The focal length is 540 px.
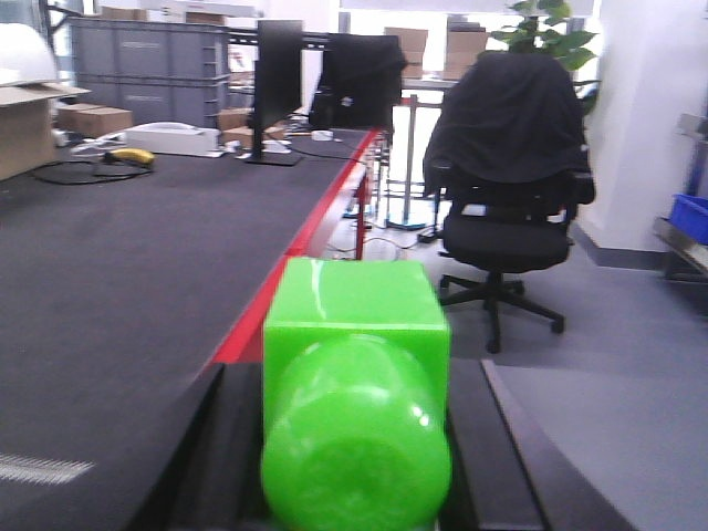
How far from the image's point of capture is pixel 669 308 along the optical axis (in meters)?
2.528

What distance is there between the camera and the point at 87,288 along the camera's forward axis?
87.2 cm

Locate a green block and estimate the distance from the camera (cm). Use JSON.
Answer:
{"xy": [356, 332], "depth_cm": 9.3}

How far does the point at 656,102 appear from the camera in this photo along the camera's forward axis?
266.6 centimetres

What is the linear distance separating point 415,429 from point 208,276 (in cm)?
88.1

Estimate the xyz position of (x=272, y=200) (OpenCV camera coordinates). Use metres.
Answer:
(-0.179, -0.104, 1.393)

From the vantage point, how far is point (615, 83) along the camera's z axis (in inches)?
112.52

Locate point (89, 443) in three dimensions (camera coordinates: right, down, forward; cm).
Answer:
(-25.2, 20.0, 54.8)

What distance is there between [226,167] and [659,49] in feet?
7.065

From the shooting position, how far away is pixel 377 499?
8.1 cm

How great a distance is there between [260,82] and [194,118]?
76.1 centimetres

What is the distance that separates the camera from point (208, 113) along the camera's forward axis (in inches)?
86.73

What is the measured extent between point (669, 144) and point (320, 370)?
10.240 ft

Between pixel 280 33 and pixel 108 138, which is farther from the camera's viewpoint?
pixel 108 138

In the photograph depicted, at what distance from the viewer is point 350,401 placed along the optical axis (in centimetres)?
8.1

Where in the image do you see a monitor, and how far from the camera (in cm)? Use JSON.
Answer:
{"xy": [277, 90], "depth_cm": 169.8}

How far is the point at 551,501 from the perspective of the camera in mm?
75

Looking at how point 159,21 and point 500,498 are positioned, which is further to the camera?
point 159,21

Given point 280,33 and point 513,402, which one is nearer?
point 513,402
